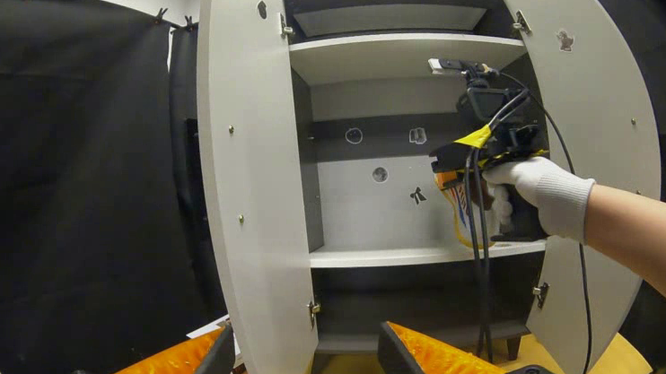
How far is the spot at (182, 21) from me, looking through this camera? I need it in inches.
36.3in

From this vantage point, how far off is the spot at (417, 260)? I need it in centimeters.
44.2cm

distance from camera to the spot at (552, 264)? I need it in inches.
14.8in

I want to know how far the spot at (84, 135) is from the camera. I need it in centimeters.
61.1cm

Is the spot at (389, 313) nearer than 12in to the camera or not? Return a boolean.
false

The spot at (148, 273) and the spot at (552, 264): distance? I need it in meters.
1.104m

